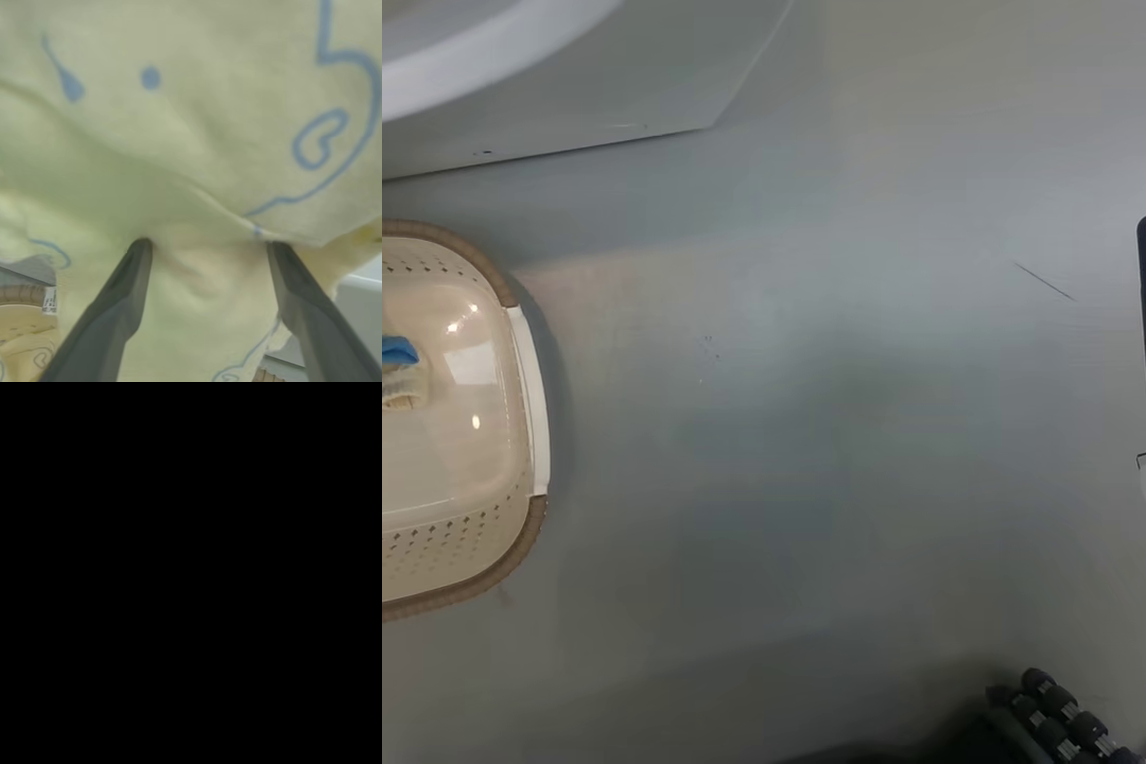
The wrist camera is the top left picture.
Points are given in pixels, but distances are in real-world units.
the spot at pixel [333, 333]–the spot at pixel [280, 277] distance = 0.9 inches
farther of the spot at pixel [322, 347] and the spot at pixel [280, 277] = the spot at pixel [280, 277]
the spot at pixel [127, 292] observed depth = 3.1 inches
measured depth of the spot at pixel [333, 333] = 2.6 inches
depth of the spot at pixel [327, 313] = 2.8 inches
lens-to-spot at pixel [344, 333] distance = 2.5 inches
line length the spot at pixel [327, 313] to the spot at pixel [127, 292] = 2.0 inches
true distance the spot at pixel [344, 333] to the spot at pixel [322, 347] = 0.2 inches
